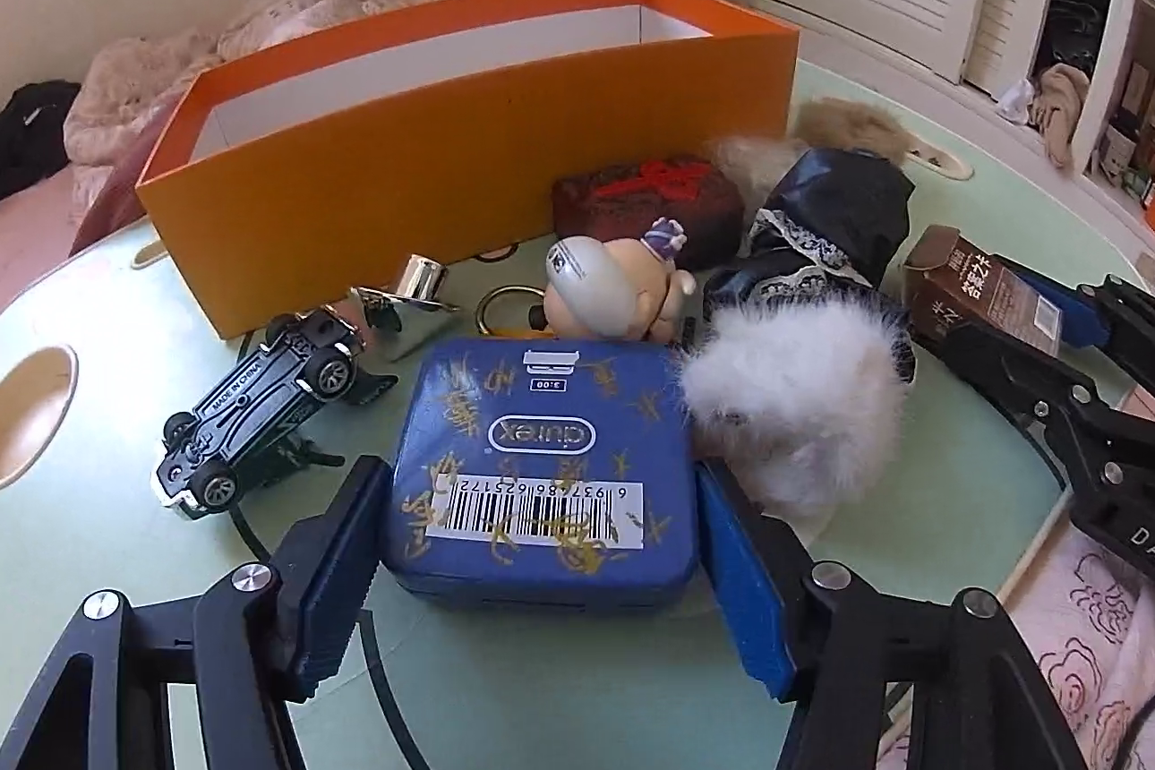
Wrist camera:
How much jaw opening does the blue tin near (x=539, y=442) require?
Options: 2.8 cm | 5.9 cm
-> 5.9 cm
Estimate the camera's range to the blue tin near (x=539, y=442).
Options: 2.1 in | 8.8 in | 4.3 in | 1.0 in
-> 4.3 in
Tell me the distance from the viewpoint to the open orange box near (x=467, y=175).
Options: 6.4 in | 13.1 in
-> 6.4 in
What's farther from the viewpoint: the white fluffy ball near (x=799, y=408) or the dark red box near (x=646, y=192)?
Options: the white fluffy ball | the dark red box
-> the dark red box
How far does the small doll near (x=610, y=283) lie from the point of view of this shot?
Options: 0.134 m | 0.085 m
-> 0.134 m
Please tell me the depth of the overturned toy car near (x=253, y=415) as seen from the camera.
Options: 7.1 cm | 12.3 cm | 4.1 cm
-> 12.3 cm
